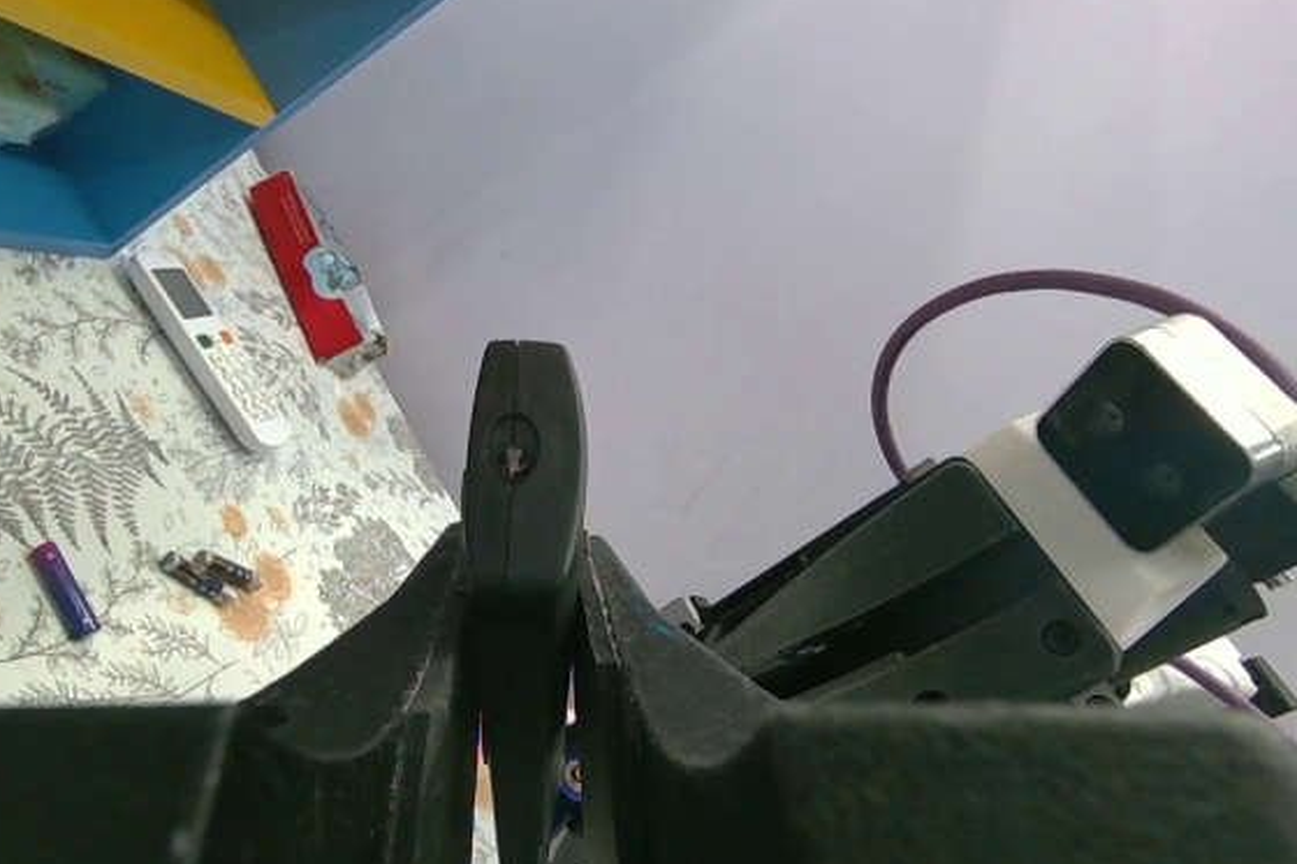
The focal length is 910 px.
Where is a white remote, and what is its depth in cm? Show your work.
Location: (202, 339)
Edges: (145, 251), (275, 445)
Apparent size = √((275 − 145)² + (445 − 251)²) = 234 px
Real size ≈ 14.3 cm
Distance from the camera = focal length × real size ÷ apparent size = 910 × 14.3 ÷ 234 = 55.6 cm
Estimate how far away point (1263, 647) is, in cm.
73.1
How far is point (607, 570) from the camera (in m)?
0.12
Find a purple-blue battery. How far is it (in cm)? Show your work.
Location: (54, 570)
Edges: (41, 544), (87, 635)
Apparent size = √((87 − 41)² + (635 − 544)²) = 102 px
Real size ≈ 4.2 cm
Distance from the camera = focal length × real size ÷ apparent size = 910 × 4.2 ÷ 102 = 37.5 cm
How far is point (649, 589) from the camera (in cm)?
85.5
